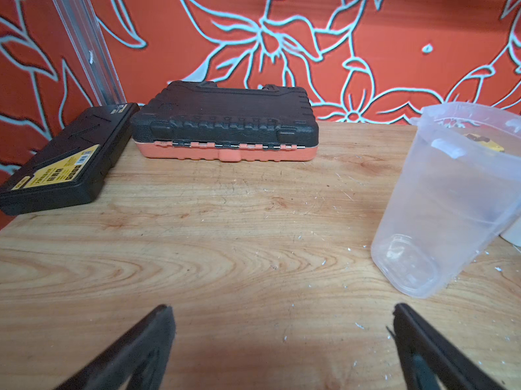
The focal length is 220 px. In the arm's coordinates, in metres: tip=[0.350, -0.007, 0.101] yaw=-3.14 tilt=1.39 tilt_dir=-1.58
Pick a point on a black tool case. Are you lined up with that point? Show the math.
Black tool case: pixel (59, 179)
Spot straight below the gripper: (277, 381)
Offset right in the image ≈ -0.248 m
Offset up in the image ≈ 0.158 m
Image right, in the arm's axes = (cos(yaw), sin(yaw)) = (cos(-3.14), sin(-3.14)) = (-1.000, -0.002)
Image up, in the arm's axes = (-sin(yaw), cos(yaw)) = (0.002, -1.000)
Move = offset right · image right + offset up · image up = -0.248 · (-1.000, -0.002) + 0.158 · (0.002, -1.000) = (0.248, -0.158) m
New position = tip + move = (0.350, -0.007) + (0.248, -0.158) = (0.598, -0.165) m
Distance to move = √(0.248² + (-0.158)²) = 0.294 m
Lined up (within 0.02 m)? 0.294 ≥ 0.02, so no
